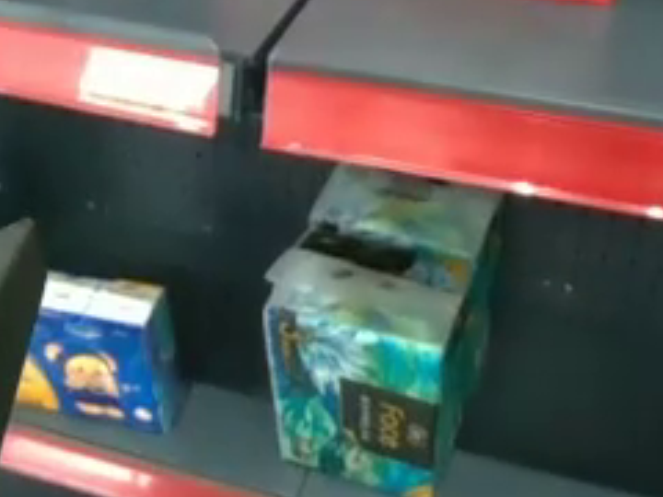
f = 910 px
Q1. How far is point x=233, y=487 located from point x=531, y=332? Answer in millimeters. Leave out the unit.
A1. 306

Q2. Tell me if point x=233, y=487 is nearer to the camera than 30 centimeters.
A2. No.

